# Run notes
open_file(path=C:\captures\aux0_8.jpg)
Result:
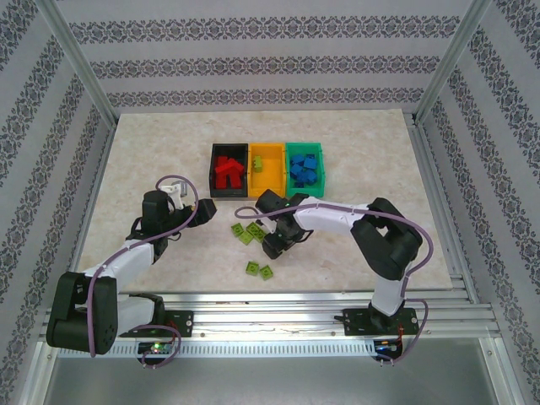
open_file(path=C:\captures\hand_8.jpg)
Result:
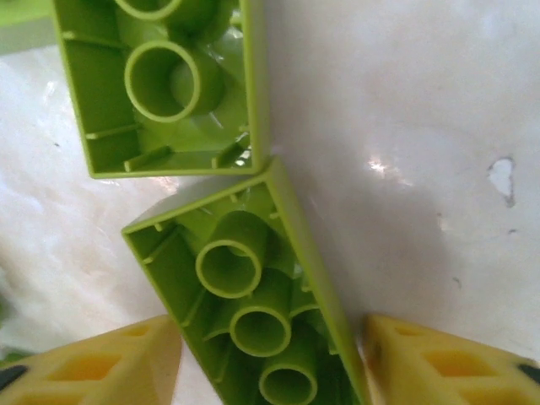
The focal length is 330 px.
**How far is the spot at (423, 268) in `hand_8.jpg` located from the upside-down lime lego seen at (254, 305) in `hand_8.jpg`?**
4.5 centimeters

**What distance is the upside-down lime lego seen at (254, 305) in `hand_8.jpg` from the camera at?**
7.0 centimeters

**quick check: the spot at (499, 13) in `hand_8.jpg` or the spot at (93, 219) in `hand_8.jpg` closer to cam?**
The spot at (499, 13) in `hand_8.jpg`

